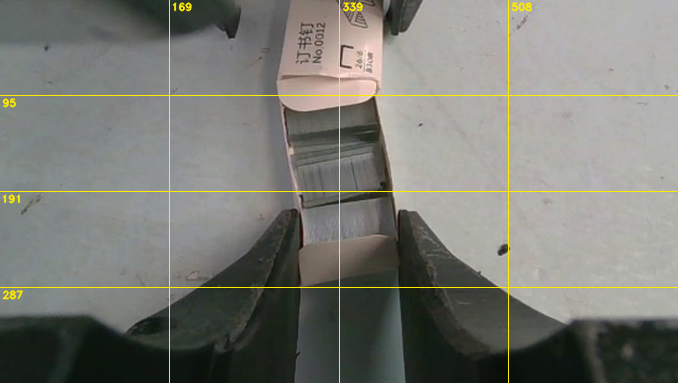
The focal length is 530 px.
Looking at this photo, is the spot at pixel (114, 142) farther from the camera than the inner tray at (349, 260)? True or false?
True
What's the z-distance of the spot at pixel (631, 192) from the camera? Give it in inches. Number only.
6.2
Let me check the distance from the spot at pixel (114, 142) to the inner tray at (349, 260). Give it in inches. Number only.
3.2
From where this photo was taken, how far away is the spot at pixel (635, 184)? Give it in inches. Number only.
6.2
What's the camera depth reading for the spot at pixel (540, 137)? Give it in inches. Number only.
6.4
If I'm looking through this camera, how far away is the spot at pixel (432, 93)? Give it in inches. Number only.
6.6
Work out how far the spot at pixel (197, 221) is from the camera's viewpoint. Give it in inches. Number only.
6.2
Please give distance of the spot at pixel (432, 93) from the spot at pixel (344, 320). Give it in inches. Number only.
2.9
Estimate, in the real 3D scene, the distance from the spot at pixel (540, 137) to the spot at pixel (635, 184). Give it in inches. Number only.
1.2
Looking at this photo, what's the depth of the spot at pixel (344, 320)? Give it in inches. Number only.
5.8
